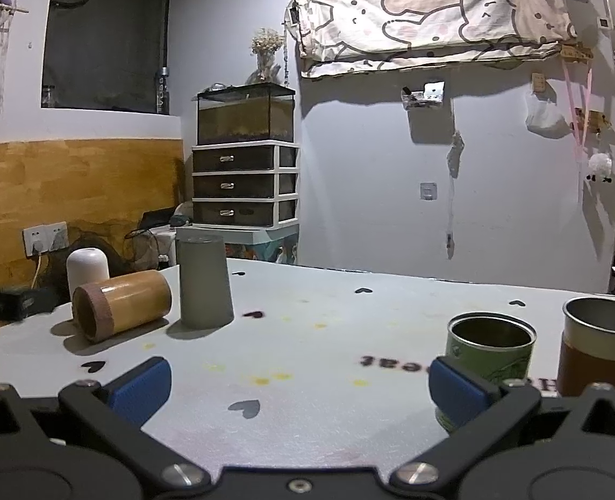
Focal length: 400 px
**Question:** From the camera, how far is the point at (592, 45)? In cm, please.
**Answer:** ~88.0 centimeters

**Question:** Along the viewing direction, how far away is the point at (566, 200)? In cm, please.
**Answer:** ~103.7 centimeters

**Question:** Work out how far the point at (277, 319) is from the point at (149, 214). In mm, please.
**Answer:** ~1115 millimeters

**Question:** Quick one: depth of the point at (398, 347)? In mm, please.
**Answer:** ~432 millimeters

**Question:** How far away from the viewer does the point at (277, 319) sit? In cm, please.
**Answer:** ~52.3 centimeters

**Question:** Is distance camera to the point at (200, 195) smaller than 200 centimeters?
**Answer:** yes

